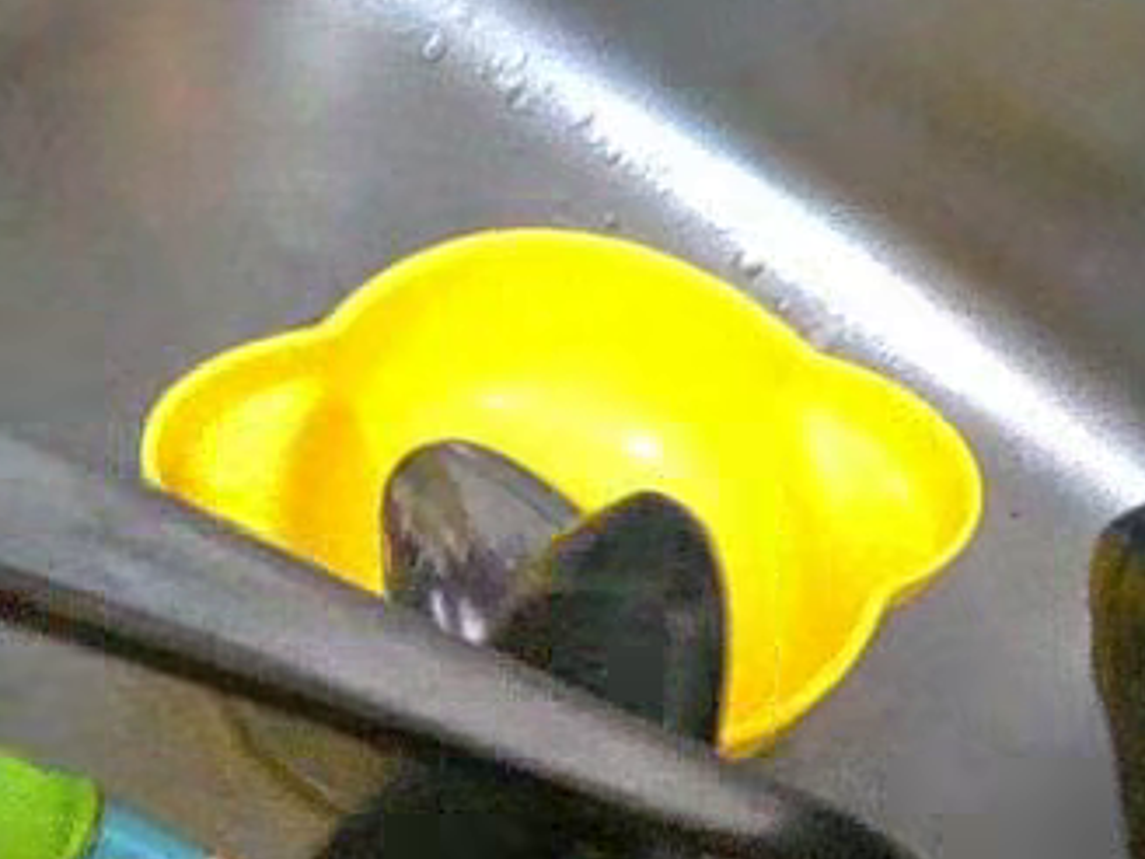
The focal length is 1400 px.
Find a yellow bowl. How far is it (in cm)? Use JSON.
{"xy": [574, 455], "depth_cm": 25.1}
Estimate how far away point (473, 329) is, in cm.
24.8
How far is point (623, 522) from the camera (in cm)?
9.8
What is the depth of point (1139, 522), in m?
0.098
